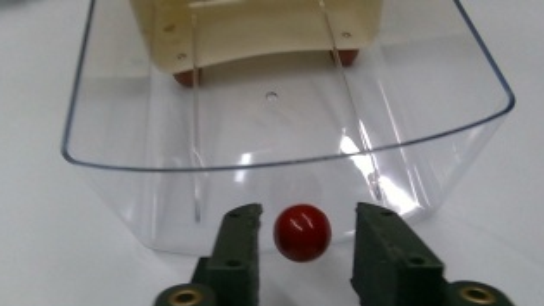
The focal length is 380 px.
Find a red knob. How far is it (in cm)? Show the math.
Location: (301, 232)
Opposite edges: (273, 233), (330, 233)
Size in the image = 330 - 273 = 57 px
True size ≈ 1.4 cm
Depth = focal length * true size / size in the image = 380 * 1.4 / 57 = 9.3 cm
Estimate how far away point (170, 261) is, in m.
0.144
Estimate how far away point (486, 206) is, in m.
0.152
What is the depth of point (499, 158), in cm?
16.9
